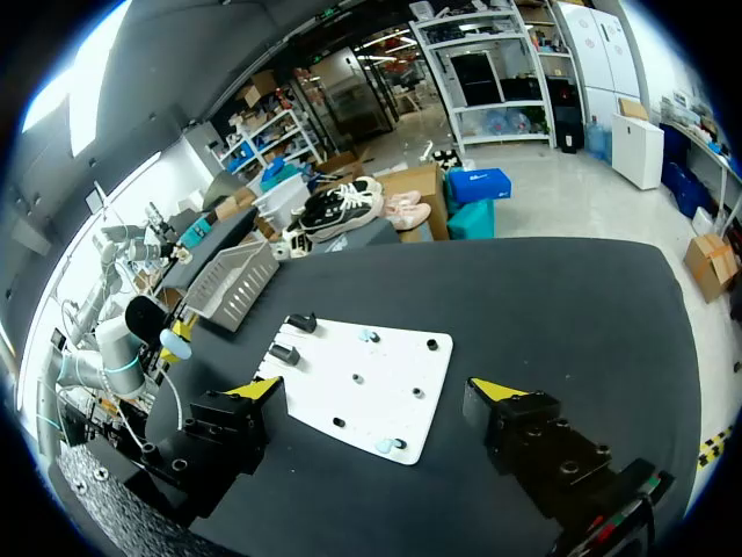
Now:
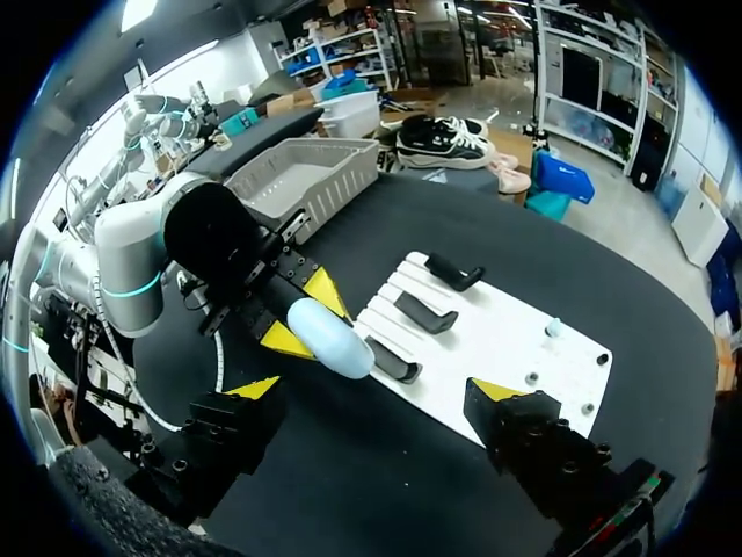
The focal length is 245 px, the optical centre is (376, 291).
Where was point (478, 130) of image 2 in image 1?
[365, 186]
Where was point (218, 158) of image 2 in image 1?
[184, 271]
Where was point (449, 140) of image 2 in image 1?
[338, 208]
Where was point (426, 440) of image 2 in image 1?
[297, 436]
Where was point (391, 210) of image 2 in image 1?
[283, 289]
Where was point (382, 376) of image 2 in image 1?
hidden
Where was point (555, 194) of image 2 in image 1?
[475, 203]
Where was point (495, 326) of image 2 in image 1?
[333, 348]
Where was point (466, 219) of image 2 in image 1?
[327, 277]
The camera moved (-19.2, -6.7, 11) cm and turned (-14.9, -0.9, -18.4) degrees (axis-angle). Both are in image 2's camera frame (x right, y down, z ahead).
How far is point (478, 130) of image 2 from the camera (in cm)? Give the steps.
Match in image 1: (365, 186)
Lens distortion: too large to triangulate
Depth by eye ≈ 59.5 cm
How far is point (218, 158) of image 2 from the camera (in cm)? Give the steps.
Match in image 1: (184, 271)
Lens distortion: too large to triangulate
Depth by eye ≈ 108.3 cm
